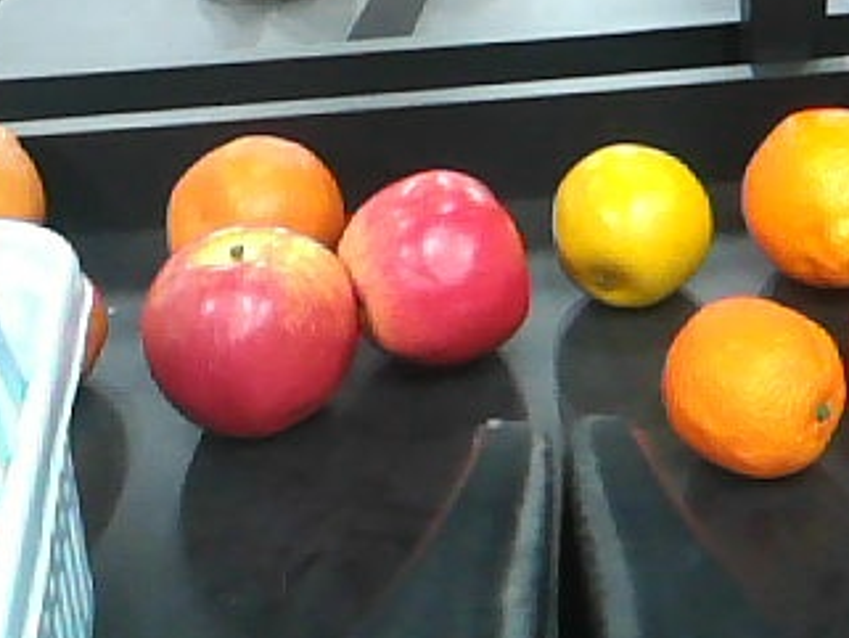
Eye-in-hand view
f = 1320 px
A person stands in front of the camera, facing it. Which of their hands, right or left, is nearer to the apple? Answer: right
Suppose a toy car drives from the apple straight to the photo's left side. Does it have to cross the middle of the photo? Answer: no
